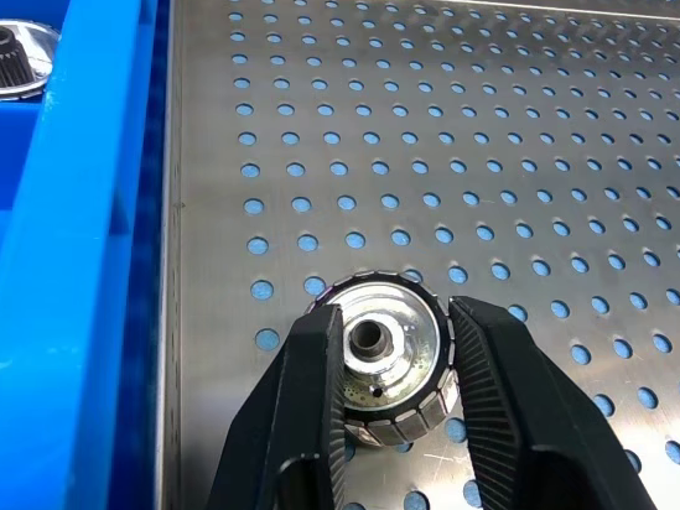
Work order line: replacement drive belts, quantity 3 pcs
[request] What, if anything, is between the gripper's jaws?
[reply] A round metal part with a hole in its center and a dark, segmented rim is between the jaws.
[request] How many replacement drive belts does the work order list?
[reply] The work order lists 3 pcs of replacement drive belts.
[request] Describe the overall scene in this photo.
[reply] Two black ribbed gripper jaws reach in from the bottom of the view around a round, shiny metal part above a grey surface full of holes. On the left is a bright blue plastic bin, with part of another metal and black object visible inside it at the top corner.
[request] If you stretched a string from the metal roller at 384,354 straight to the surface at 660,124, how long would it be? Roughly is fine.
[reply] About 0.21 metres, straight-line.
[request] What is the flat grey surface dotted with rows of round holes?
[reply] A perforated metal sheet
